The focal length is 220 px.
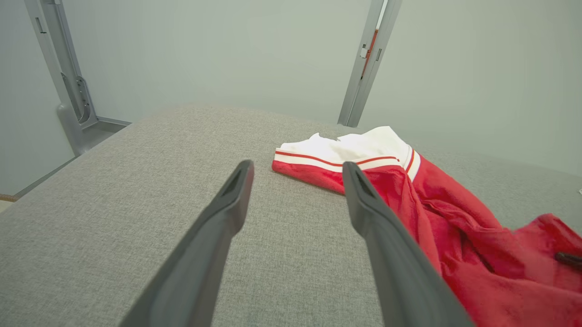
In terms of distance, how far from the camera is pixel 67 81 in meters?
0.795

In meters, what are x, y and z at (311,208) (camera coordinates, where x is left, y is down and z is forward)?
(-0.025, 0.059, 0.248)

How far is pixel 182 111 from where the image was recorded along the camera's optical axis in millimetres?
427

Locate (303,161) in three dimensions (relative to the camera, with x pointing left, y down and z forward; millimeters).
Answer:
(-18, 7, 276)

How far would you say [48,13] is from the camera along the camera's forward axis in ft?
2.215

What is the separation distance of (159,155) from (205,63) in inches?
21.53

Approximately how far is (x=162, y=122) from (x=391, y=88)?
653 mm

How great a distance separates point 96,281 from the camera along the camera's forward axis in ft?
0.540

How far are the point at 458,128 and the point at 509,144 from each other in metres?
0.199

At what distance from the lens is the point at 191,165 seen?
283 millimetres

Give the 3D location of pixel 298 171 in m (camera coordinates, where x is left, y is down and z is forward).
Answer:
(-0.012, 0.020, 0.275)

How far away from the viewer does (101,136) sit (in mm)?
907

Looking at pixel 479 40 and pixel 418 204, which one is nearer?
pixel 418 204

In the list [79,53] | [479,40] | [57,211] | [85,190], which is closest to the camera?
[57,211]

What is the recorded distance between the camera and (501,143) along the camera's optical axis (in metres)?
0.750

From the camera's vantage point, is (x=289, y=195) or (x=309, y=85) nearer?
(x=289, y=195)

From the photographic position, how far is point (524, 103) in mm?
673

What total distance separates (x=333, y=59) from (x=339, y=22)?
3.96 inches

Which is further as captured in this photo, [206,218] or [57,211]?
[57,211]

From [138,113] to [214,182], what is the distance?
0.804 meters

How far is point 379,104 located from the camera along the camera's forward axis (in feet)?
2.417

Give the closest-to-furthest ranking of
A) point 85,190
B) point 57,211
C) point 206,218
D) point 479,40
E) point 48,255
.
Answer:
point 206,218, point 48,255, point 57,211, point 85,190, point 479,40

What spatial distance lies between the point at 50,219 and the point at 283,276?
228 millimetres
